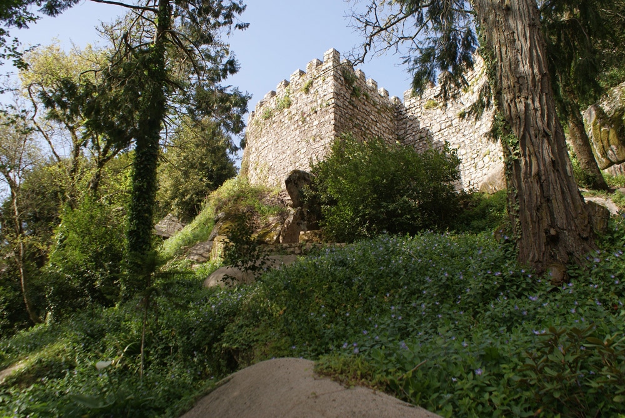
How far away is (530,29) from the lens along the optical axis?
478 centimetres

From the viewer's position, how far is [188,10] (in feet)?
32.9

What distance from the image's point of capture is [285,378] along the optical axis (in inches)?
99.0

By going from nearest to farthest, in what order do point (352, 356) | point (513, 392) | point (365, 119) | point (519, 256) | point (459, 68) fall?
point (513, 392), point (352, 356), point (519, 256), point (459, 68), point (365, 119)

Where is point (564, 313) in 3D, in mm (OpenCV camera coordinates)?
(2167, 905, 3262)

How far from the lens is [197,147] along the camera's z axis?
1634 centimetres

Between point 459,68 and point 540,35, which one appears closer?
point 540,35

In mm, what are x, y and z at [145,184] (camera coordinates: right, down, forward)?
(-4202, -613, 9516)

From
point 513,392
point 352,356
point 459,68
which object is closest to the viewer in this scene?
point 513,392

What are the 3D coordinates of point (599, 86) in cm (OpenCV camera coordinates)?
(508, -216, 669)

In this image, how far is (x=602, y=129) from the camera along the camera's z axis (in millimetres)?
9805

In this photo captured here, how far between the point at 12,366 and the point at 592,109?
548 inches

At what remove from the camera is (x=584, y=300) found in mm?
3328

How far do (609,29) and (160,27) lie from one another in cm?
1002

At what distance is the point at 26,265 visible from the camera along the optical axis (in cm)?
1179

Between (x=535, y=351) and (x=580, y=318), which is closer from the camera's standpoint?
(x=535, y=351)

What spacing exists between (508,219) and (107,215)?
1056 centimetres

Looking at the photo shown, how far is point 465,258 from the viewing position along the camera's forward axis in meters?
4.86

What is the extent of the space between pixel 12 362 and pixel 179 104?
25.7 feet

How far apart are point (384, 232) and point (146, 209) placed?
596cm

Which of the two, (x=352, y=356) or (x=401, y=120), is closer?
(x=352, y=356)

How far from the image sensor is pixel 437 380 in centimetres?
225

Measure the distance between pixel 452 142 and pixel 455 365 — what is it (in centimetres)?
1270
